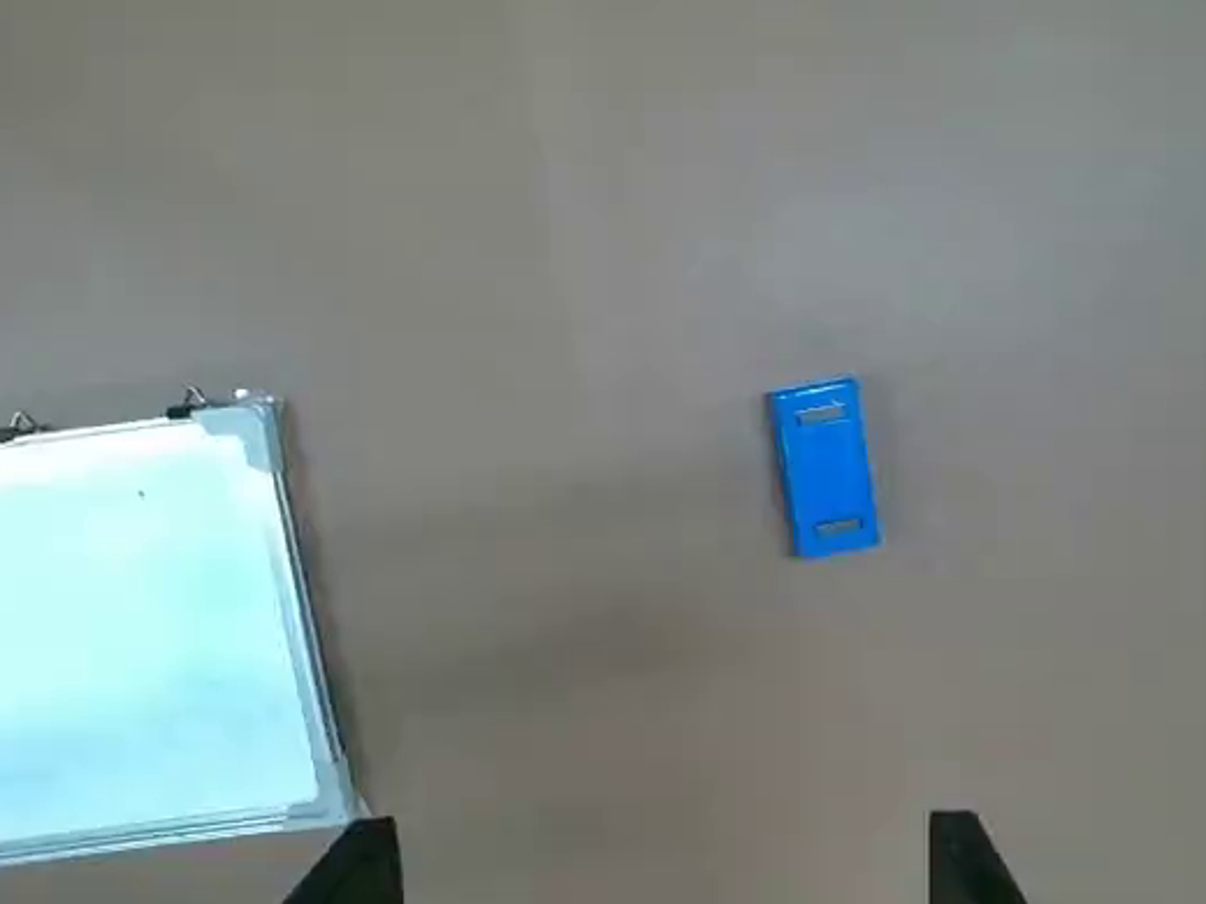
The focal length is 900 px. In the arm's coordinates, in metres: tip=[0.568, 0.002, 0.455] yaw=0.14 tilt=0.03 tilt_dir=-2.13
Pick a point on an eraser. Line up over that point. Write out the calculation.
Eraser: pixel (822, 467)
Going straight down, the gripper lands at: (723, 495)
Gap right in the image ≈ 0.063 m
Gap up in the image ≈ 0.021 m
Image right, in the arm's axes = (cos(yaw), sin(yaw)) = (cos(0.14), sin(0.14)) = (0.990, 0.140)
Image up, in the arm's axes = (-sin(yaw), cos(yaw)) = (-0.140, 0.990)
Move = gap right × image right + gap up × image up = 0.063 × (0.990, 0.140) + 0.021 × (-0.140, 0.990) = (0.059, 0.030) m
New position = tip + move = (0.568, 0.002) + (0.059, 0.030) = (0.627, 0.032) m
Length of the move = √(0.059² + 0.030²) = 0.066 m
Lined up already (within 0.02 m)? 0.066 ≥ 0.02, so no
